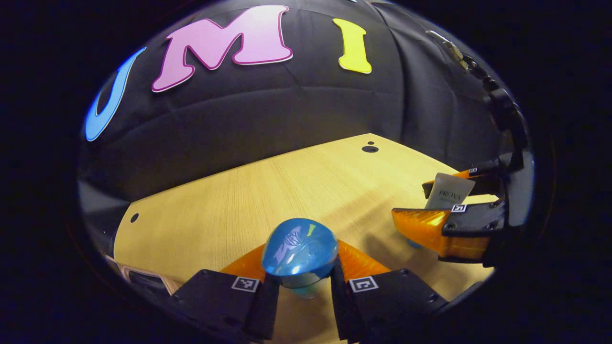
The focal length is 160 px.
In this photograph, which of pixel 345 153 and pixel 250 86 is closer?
pixel 250 86

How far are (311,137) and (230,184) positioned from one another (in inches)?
11.32

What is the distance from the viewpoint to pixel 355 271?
0.08m

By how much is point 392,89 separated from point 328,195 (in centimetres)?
60.3

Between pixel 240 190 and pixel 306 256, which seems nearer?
pixel 306 256

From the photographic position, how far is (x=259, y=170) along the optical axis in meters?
0.39

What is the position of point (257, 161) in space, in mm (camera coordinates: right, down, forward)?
(-152, -45, 441)

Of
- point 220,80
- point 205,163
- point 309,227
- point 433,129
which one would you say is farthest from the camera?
point 433,129

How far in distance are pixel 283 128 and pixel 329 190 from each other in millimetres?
246

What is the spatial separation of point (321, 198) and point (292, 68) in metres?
0.37

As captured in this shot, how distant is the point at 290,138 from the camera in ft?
1.46

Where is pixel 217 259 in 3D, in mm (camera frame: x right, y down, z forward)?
(-137, 144, 168)

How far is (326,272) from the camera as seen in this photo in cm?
8.4

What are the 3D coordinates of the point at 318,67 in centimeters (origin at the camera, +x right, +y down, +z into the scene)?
(2.6, -34.5, 33.3)

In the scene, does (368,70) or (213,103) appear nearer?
(213,103)

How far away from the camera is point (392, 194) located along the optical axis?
0.878 ft

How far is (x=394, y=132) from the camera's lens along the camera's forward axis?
65.2cm

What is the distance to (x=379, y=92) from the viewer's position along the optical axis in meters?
0.48

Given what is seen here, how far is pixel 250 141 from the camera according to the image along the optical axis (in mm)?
396

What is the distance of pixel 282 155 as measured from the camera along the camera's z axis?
0.45 metres

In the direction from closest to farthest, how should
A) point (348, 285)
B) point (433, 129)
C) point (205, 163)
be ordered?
point (348, 285), point (205, 163), point (433, 129)

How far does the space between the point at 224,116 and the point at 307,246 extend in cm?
38.2

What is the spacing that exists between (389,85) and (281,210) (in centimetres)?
66.4
